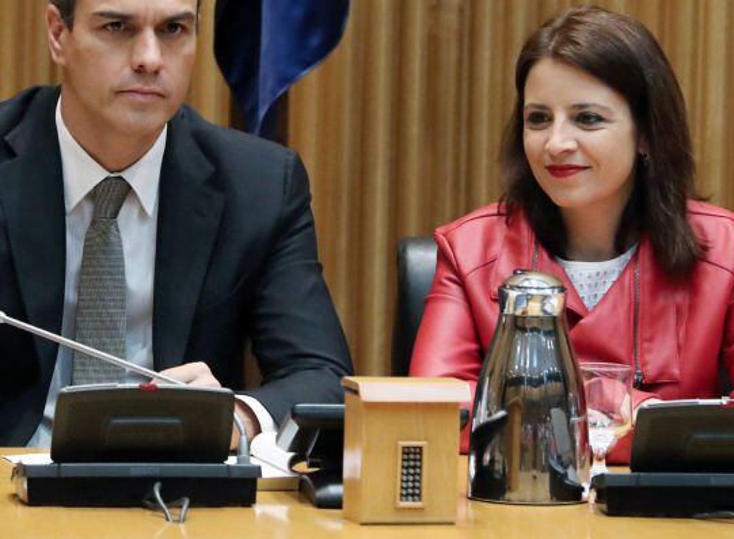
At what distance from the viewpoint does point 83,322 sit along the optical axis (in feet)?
16.9

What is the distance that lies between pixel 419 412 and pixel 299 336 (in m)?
1.91

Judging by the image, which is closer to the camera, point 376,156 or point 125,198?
point 125,198

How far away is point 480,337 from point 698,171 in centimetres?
230

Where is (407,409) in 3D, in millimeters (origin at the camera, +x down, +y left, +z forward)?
(153, -45, 3437)

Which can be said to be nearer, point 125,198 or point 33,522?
point 33,522

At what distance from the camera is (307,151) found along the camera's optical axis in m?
7.41

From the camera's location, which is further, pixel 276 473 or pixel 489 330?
pixel 489 330

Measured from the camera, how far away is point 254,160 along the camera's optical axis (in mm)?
5636

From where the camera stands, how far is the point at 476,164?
7.49 metres

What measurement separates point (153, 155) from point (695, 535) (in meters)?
2.25

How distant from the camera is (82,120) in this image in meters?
5.36

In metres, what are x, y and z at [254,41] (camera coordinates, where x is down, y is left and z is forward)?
(-0.50, 0.24, 6.80)

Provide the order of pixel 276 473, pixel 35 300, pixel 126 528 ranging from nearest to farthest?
pixel 126 528 → pixel 276 473 → pixel 35 300

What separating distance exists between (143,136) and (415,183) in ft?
7.18

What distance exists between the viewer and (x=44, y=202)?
5.22 metres

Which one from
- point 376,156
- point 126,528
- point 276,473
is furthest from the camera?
point 376,156

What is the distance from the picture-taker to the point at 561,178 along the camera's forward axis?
217 inches

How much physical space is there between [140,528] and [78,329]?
195 cm

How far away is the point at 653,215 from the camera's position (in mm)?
5598

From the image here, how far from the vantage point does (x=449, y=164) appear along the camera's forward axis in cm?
748

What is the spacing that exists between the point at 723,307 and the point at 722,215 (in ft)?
1.17

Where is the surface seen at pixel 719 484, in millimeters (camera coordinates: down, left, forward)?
(245, -404, 3594)
